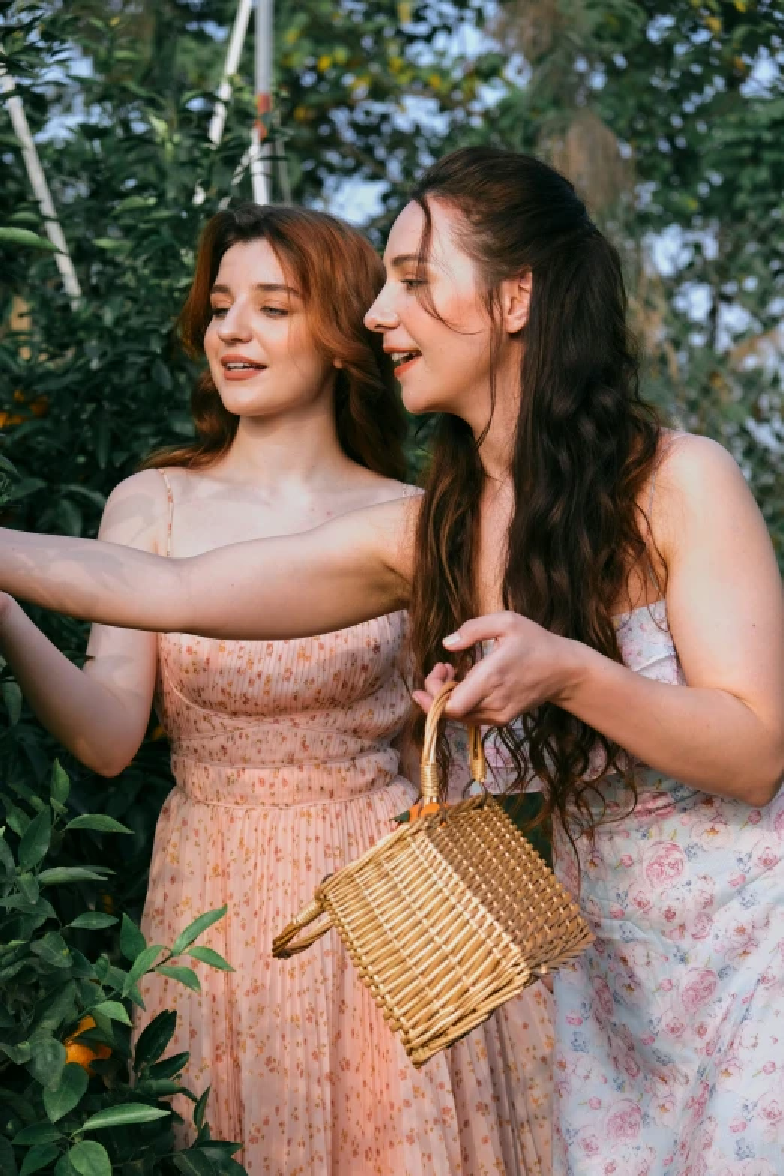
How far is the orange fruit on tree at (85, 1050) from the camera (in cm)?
183.3
